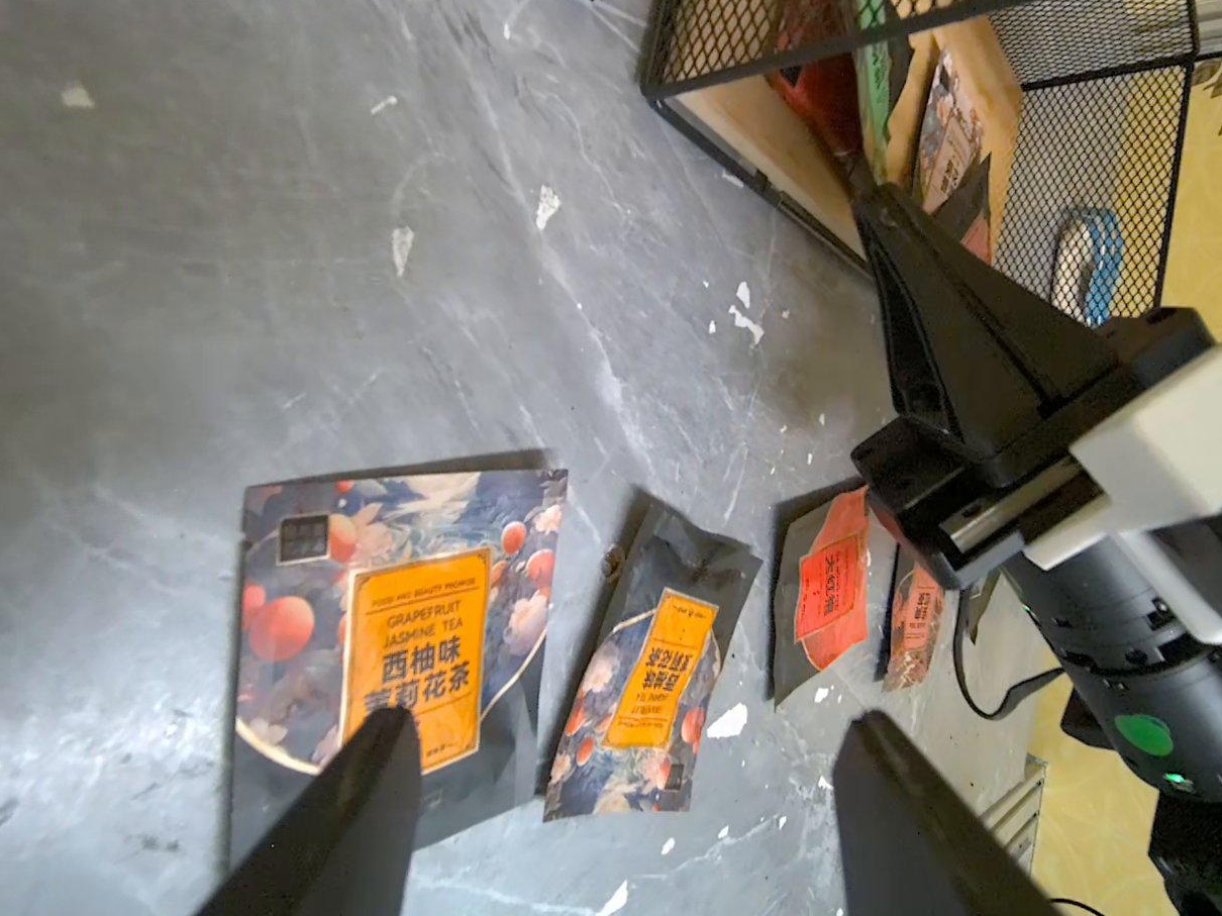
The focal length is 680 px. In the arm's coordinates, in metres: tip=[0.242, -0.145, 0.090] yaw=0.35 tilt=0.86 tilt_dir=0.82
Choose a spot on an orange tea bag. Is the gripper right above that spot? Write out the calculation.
Orange tea bag: at (398, 617)
Going straight down, the gripper lands at: (361, 576)
Error right in the picture ≈ 0.008 m
Error up in the picture ≈ -0.011 m
Picture right, in the arm's axes = (cos(yaw), sin(yaw)) = (cos(0.35), sin(0.35)) = (0.939, 0.343)
Picture up, in the arm's axes = (-sin(yaw), cos(yaw)) = (-0.343, 0.939)
Move = error right × picture right + error up × picture up = 0.008 × (0.939, 0.343) + (-0.011) × (-0.343, 0.939) = (0.011, -0.008) m
Target = tip + move = (0.242, -0.145) + (0.011, -0.008) = (0.253, -0.153) m
Length of the move = √(0.011² + (-0.008)²) = 0.014 m
Lined up (within 0.02 m)? 0.014 < 0.02, so yes
